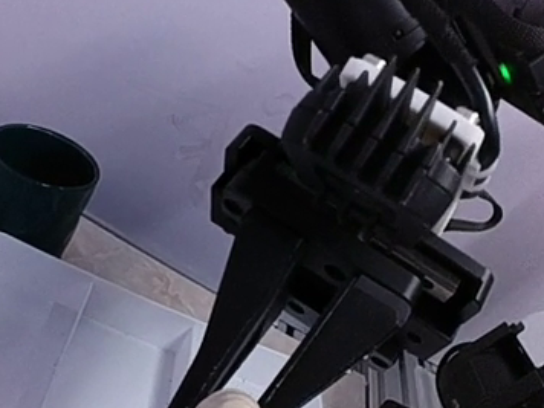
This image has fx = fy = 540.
Prompt: Is the spot at (219, 401) more distant from the camera than 23 centimetres?
Response: Nope.

Prompt: how far apart the spot at (43, 272) and the spot at (28, 283)
Reply in plain English.
Response: Around 1.4 centimetres.

Prompt: Compute the norm of the vector from the spot at (71, 384) to the spot at (307, 387). Reply in plain English.
Response: My estimate is 22.0 centimetres.

Prompt: Taking 21 centimetres as the threshold, is the spot at (307, 387) beyond it from the camera?
Response: Nope.

Prompt: Could you tell me how far apart the spot at (301, 259) and the spot at (219, 401) really are? Reply in plain English.
Response: About 5.4 centimetres, straight-line.

Prompt: the spot at (71, 384) or the spot at (301, 259) nearer to camera
Reply in plain English.
Response: The spot at (301, 259) is closer.

Prompt: Are the camera and the spot at (20, 268) separated by more than 14 centimetres?
Response: Yep.

Prompt: Where along the depth axis is the spot at (43, 272), counting from the camera? Reply in plain English.
Response: 35.6 centimetres from the camera.

